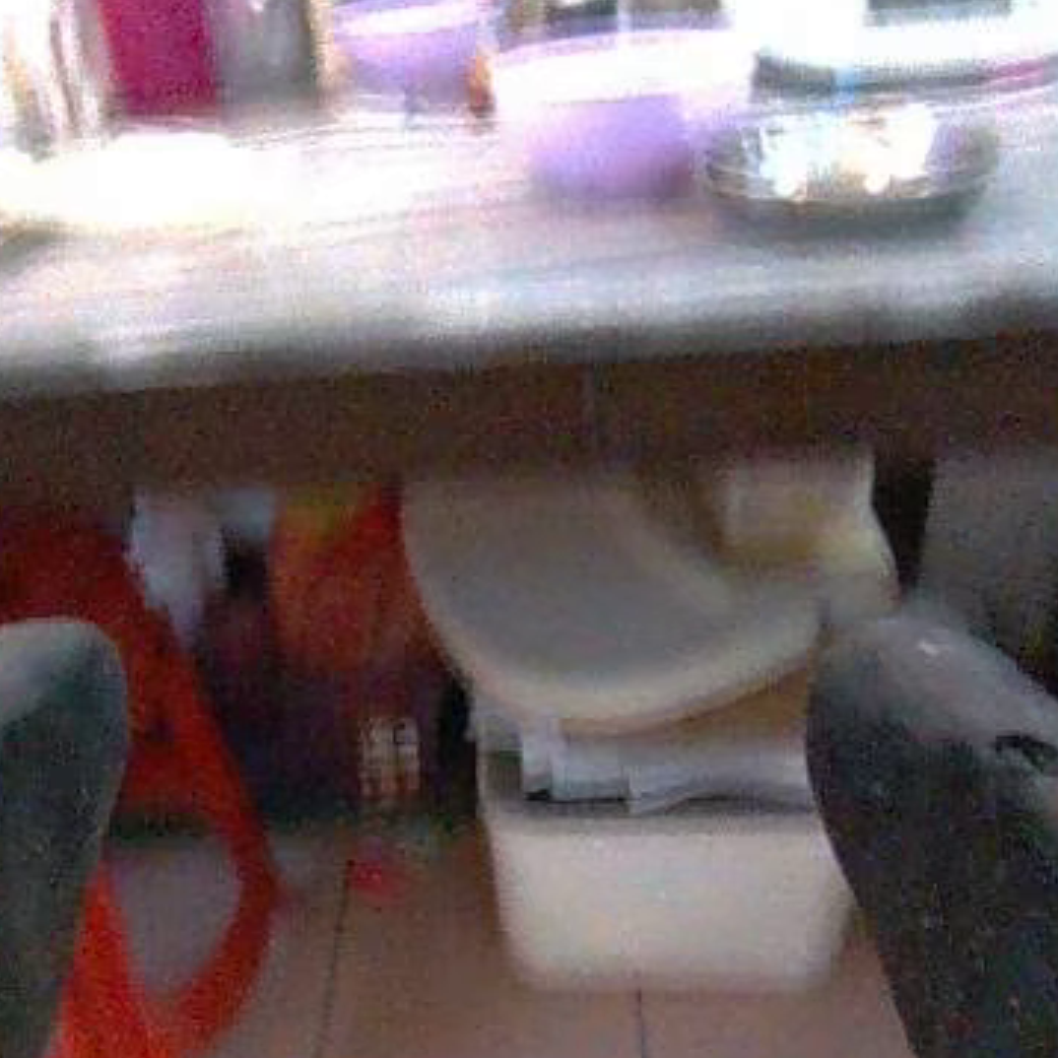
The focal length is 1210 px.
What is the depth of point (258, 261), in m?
0.562
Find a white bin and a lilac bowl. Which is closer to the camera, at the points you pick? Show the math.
White bin: at (687, 896), depth ≈ 97.1 cm
Lilac bowl: at (412, 45), depth ≈ 87.2 cm
Compare the depths: 87.2 < 97.1
Closer to the camera: lilac bowl
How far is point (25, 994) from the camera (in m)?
0.081
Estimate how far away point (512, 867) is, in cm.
96.4
